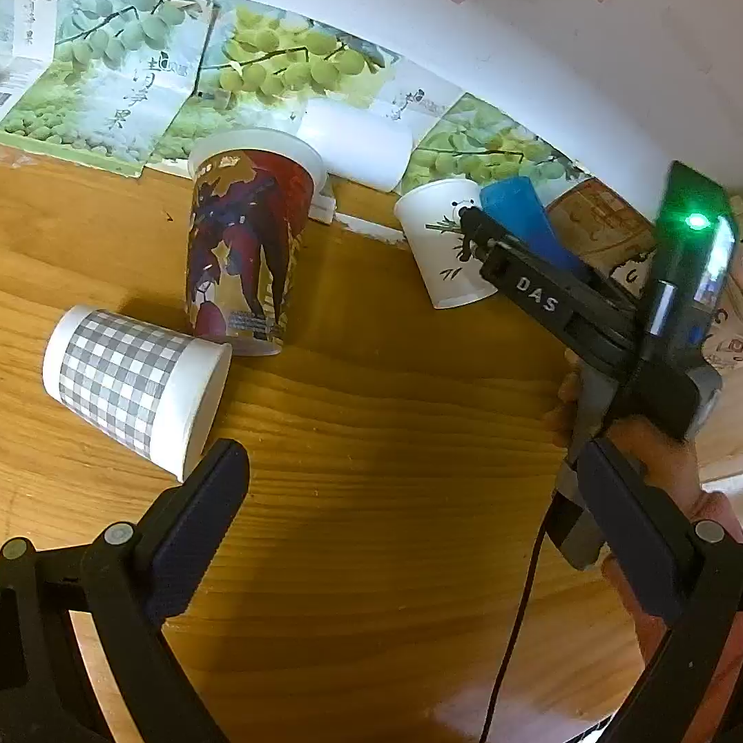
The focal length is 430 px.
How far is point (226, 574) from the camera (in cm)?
18.8
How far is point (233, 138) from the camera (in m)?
0.205
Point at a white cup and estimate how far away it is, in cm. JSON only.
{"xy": [428, 213], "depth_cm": 30.6}
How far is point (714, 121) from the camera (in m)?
0.294
